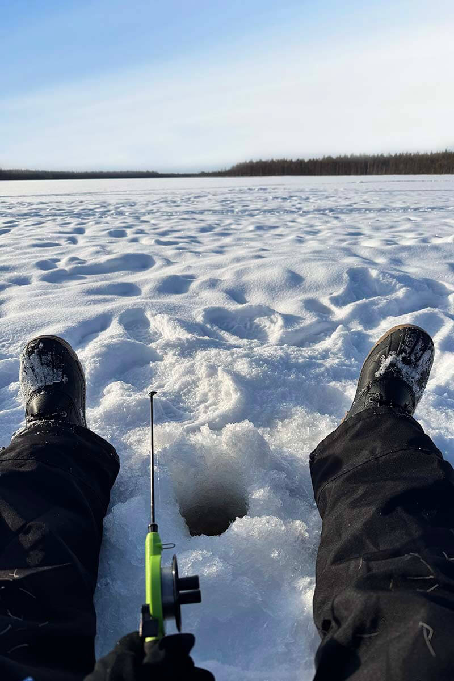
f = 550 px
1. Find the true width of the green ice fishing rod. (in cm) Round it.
6
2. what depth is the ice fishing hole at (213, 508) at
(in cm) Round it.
109
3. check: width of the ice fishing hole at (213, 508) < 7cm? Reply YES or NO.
NO
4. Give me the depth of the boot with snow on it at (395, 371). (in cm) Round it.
118
